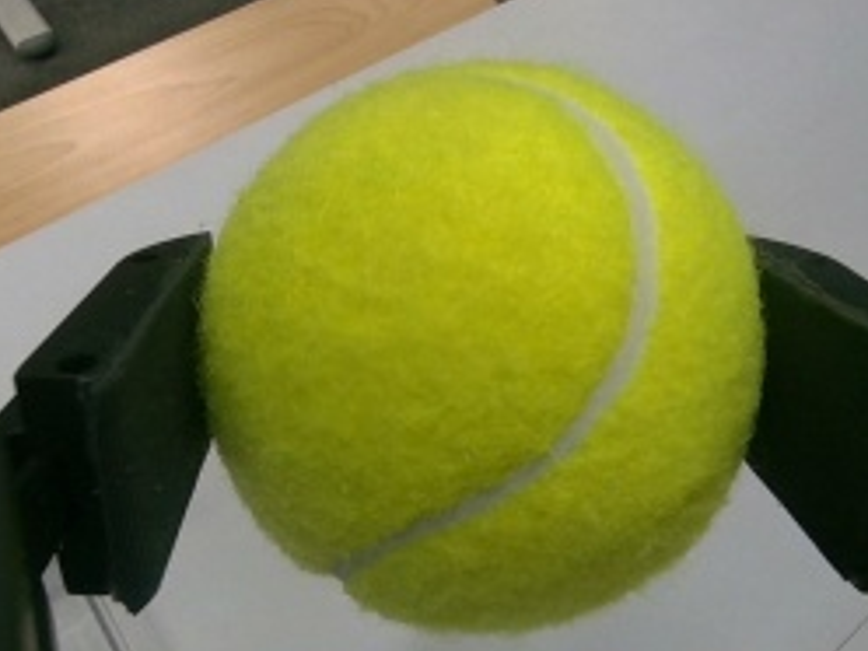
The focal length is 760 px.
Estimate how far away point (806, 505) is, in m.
0.09
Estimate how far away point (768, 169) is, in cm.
33.3
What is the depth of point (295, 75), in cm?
39.0
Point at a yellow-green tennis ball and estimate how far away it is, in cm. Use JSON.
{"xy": [484, 302], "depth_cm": 7.7}
